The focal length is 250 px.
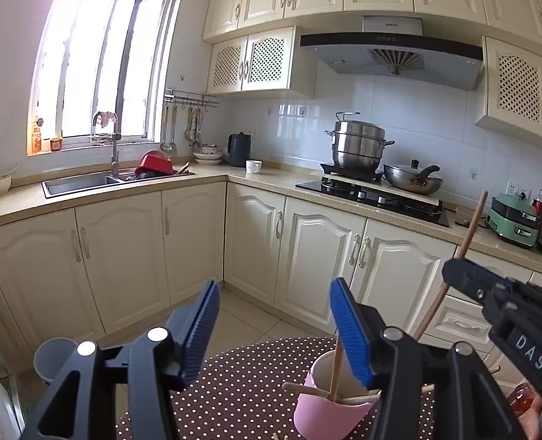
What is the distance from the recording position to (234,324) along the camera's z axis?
1360 millimetres

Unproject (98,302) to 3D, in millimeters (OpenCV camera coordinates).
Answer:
(-802, 383, 932)

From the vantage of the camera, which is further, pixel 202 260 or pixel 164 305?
pixel 202 260

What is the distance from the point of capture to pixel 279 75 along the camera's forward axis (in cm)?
140.1

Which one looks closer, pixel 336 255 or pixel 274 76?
pixel 336 255

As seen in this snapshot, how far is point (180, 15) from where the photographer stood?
1.32 meters

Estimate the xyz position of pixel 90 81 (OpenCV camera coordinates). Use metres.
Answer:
(-1.131, -0.871, 1.109)

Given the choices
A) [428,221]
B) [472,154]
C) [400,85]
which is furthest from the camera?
[400,85]

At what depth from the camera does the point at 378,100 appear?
137.2 cm

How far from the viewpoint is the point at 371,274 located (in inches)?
41.69

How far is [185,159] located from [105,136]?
67.4 cm

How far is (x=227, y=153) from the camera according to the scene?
6.401 ft

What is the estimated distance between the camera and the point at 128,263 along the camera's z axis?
104.6 centimetres

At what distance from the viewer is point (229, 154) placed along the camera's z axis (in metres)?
1.78

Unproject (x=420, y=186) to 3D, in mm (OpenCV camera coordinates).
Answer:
(672, -152, 998)

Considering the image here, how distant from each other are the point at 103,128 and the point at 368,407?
1548 millimetres

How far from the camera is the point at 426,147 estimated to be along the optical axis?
1.26 m

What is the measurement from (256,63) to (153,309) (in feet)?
5.44

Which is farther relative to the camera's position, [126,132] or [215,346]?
[126,132]

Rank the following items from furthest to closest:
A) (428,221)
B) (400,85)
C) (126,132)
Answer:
(126,132) → (400,85) → (428,221)

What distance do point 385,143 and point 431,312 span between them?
1.24m

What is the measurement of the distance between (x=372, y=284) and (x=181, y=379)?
114.4cm

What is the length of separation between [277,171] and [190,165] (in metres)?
0.61
